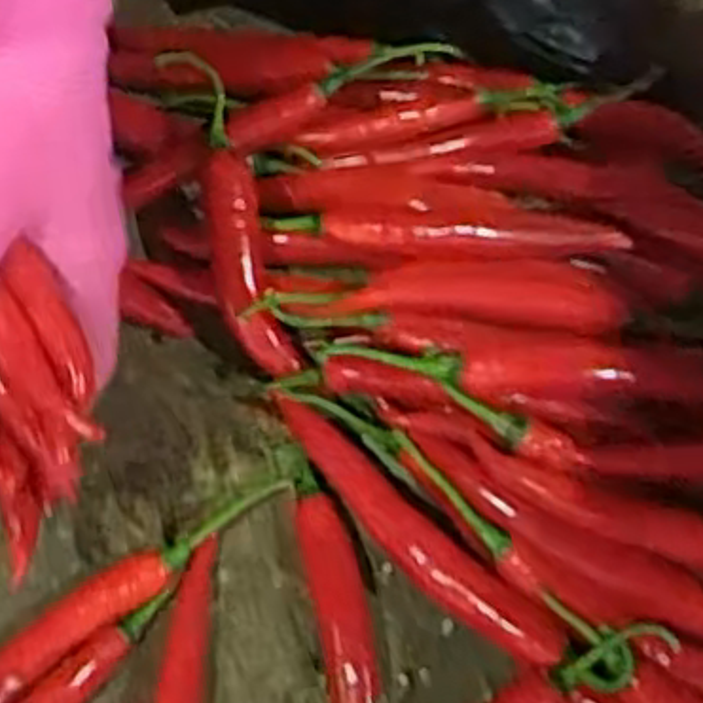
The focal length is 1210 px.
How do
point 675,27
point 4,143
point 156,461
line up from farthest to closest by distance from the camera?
point 675,27
point 156,461
point 4,143

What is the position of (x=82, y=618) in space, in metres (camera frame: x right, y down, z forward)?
(-0.104, 0.103, 0.463)

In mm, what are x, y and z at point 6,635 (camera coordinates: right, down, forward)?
(-134, 111, 463)

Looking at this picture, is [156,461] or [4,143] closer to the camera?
[4,143]

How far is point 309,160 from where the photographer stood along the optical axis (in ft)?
1.809

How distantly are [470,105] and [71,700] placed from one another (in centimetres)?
30.2

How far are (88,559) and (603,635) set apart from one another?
19.9cm

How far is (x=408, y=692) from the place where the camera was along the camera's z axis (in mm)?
487

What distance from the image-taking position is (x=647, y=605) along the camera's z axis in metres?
0.473

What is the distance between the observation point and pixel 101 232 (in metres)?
0.374

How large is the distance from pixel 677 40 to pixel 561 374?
218 millimetres

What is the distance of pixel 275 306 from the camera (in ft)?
1.657

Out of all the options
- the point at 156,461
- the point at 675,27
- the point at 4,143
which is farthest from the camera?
the point at 675,27

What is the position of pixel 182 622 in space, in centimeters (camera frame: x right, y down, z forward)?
(-6.6, 10.5, 47.2)

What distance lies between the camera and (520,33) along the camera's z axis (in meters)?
0.571

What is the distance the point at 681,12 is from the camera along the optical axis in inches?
24.97

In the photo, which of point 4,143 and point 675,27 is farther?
point 675,27

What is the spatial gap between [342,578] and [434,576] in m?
0.036

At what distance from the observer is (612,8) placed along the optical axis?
0.595 m

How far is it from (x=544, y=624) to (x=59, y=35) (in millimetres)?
278

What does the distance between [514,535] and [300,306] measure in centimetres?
12.4

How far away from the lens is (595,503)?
474mm

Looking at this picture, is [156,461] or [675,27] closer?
[156,461]
